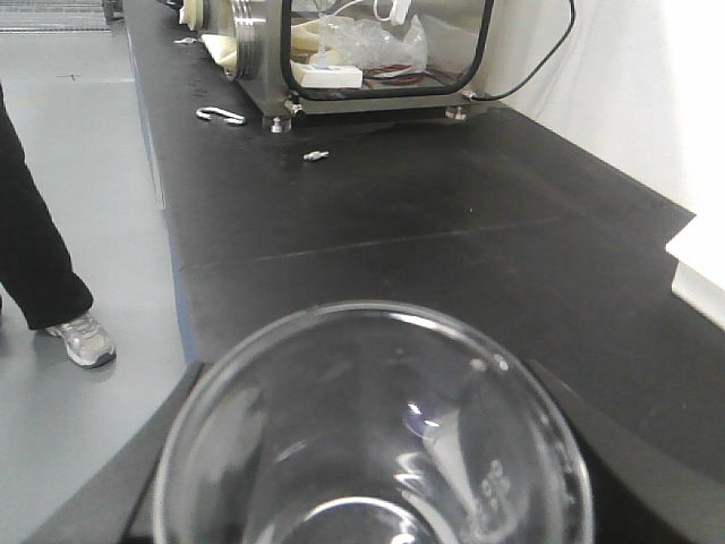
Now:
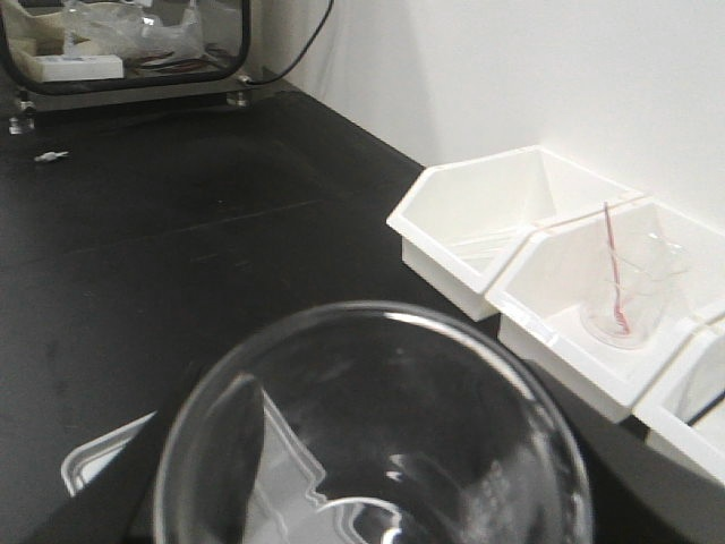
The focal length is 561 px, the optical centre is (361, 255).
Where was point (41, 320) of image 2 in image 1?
[351, 302]
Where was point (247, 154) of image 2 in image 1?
[479, 167]
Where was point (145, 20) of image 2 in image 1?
[383, 35]
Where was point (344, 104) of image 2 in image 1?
[567, 124]
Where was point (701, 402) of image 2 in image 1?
out of view
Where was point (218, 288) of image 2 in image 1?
[494, 293]
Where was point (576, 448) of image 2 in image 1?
on the gripper
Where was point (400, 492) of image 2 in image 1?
moved
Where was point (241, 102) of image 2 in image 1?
[460, 116]
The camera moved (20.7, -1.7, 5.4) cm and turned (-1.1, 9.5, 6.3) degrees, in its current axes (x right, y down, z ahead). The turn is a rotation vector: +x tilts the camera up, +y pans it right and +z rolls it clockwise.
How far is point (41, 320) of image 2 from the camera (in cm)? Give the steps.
In image 1: (351, 302)
Lens distortion: small
Corrected for the turn = (351, 302) rotated by (1.1, -9.5, -6.3) degrees = (262, 298)
Parallax in x = 262 - 41 = 221 px
Pixels from centre = 262 - 361 = -99 px
Depth = (focal length * move right - pixels from centre * move ahead) / parallax = (561 * 20.7 - (-99) * 5.4) / 221 = (11612.7 - (-534.6)) / 221 = 12147.3 / 221 = 55.0 cm
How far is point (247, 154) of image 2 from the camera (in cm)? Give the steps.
In image 1: (479, 167)
Lens distortion: small
Corrected for the turn = (479, 167) rotated by (1.1, -9.5, -6.3) degrees = (374, 151)
Parallax in x = 374 - 247 = 127 px
Pixels from centre = 374 - 361 = 13 px
Depth = (focal length * move right - pixels from centre * move ahead) / parallax = (561 * 20.7 - 13 * 5.4) / 127 = (11612.7 - 70.2) / 127 = 11542.5 / 127 = 90.9 cm
